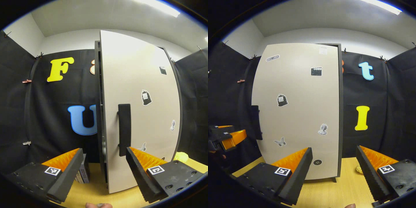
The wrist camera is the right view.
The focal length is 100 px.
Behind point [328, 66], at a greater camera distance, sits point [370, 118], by 51cm.
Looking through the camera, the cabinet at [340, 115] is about 35cm away.
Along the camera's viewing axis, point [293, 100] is 34cm out.
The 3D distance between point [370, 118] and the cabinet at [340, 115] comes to 73cm.
